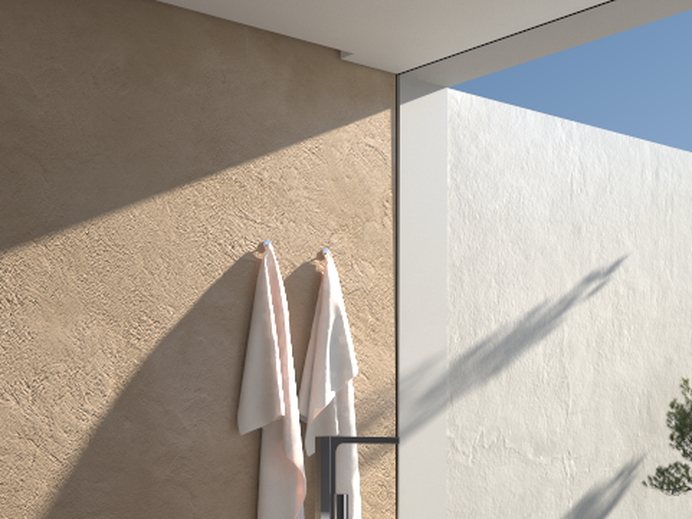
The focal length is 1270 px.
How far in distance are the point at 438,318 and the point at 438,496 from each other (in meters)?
0.93

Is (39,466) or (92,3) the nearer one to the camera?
(39,466)

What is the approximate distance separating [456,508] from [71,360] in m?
2.39

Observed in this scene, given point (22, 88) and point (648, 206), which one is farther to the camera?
point (648, 206)

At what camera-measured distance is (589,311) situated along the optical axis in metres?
7.53

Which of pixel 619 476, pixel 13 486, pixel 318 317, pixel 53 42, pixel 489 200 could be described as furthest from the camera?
pixel 619 476

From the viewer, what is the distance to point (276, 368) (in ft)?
18.9

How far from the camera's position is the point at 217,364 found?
18.8 ft

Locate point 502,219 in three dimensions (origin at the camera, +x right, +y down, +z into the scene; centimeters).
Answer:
(85, -21, 711)

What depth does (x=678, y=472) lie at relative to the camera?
287 inches

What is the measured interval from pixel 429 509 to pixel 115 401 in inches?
76.5

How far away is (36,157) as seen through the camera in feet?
17.2

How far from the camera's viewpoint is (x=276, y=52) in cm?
618

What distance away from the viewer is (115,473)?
530cm

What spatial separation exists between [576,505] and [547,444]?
43 centimetres

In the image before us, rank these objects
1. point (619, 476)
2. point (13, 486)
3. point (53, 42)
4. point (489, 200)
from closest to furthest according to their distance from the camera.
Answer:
point (13, 486)
point (53, 42)
point (489, 200)
point (619, 476)

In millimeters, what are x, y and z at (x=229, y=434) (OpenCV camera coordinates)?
(-527, 789, 5715)

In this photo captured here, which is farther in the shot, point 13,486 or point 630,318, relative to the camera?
point 630,318

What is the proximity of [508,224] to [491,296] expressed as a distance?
0.43 metres

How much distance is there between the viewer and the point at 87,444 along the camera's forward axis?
5.23m

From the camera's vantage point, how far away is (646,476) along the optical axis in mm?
7732

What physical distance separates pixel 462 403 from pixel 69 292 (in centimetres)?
238

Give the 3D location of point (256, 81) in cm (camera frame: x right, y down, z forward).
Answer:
(-42, -81, 608)
